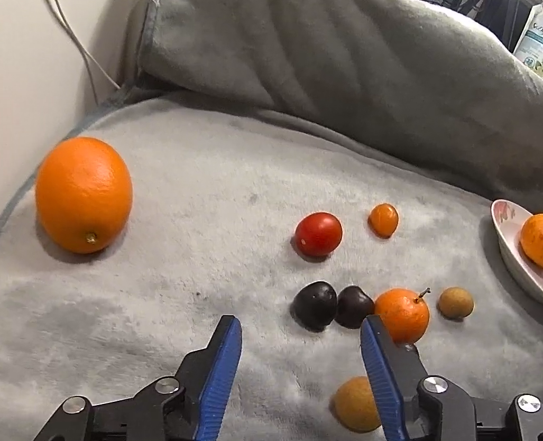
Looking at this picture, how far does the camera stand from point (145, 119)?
0.965ft

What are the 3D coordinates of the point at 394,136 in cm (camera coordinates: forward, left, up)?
(35.2, -14.2, 10.0)

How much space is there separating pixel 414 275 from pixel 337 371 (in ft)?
0.380

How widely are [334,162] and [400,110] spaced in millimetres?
98

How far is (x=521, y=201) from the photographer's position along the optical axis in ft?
1.267

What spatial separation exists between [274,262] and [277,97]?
20.9 centimetres

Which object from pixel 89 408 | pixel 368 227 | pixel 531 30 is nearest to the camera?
pixel 89 408

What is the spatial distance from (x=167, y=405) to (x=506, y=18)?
563mm

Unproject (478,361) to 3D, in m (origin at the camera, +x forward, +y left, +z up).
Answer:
(0.183, -0.148, -0.101)

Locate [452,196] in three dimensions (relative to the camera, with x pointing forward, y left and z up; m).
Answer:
(0.351, -0.219, 0.031)

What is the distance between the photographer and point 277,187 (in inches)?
10.62

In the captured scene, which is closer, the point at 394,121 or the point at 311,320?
the point at 311,320

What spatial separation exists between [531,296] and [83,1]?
1.651ft

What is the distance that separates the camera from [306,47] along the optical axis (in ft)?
0.974

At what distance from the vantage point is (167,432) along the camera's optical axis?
6.0 cm

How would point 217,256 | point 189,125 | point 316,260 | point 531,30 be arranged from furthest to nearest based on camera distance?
point 531,30 > point 189,125 > point 316,260 > point 217,256

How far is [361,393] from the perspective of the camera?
0.439ft

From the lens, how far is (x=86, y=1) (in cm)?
19.9

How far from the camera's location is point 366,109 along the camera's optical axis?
0.333m

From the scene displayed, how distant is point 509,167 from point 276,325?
0.384m

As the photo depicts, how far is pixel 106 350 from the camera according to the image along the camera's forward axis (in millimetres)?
137

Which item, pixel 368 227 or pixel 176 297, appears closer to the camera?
pixel 176 297
